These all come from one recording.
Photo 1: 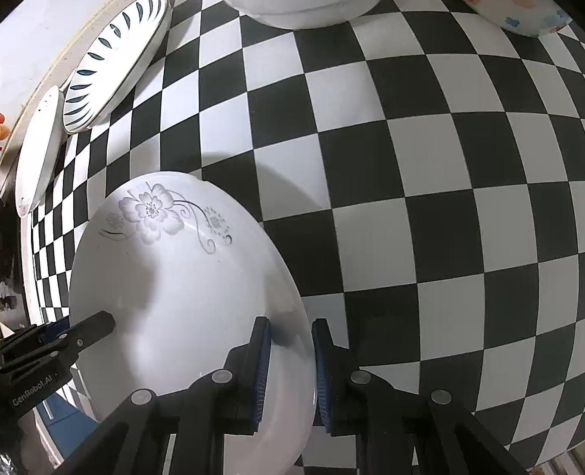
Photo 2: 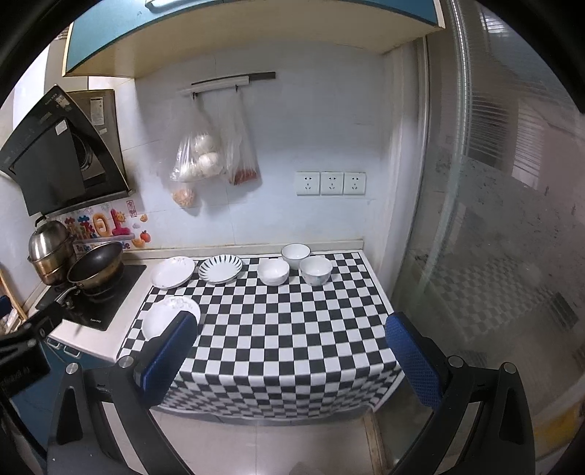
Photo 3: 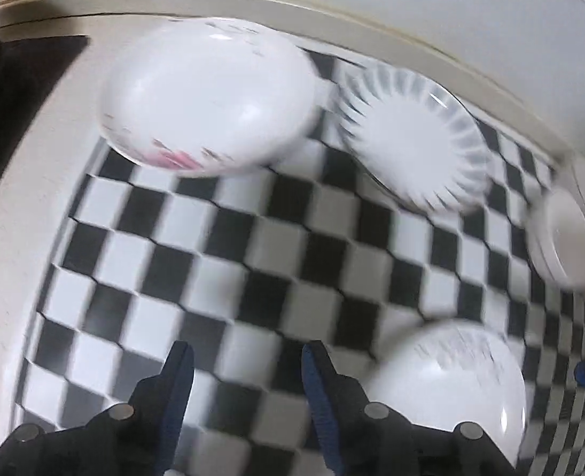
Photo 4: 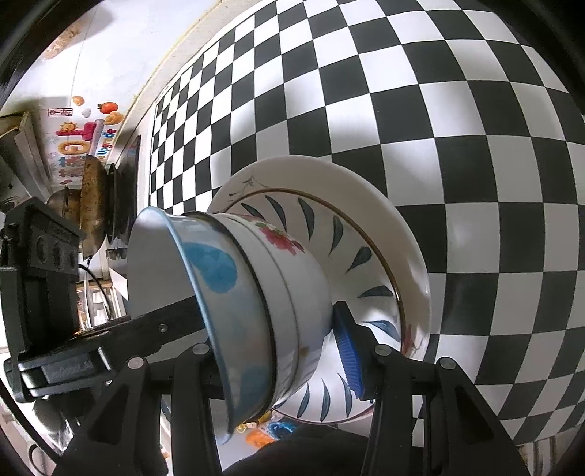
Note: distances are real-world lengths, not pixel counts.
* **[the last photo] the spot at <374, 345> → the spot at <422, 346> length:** 4.3cm
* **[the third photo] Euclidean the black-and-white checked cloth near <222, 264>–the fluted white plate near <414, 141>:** 30.9cm
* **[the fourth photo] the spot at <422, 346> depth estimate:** 10.3cm
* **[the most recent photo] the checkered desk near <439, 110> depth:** 10.4cm
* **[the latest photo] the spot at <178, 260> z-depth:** 13.5cm
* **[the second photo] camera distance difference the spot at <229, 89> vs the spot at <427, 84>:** 13.6cm
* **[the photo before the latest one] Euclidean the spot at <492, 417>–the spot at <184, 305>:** 40.5cm
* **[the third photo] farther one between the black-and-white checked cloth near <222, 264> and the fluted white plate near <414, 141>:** the fluted white plate
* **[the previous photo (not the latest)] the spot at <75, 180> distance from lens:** 34.4cm
